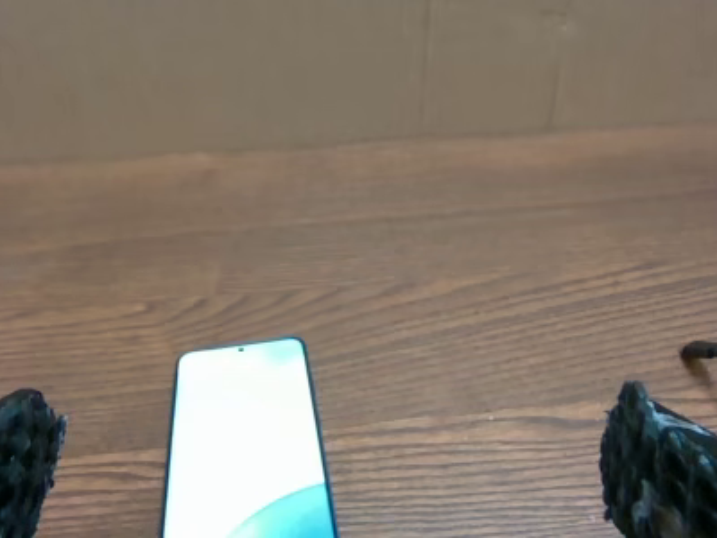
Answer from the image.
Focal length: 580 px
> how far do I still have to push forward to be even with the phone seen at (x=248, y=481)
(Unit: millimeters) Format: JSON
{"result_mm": 118}
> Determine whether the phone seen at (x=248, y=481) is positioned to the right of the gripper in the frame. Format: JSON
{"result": false}
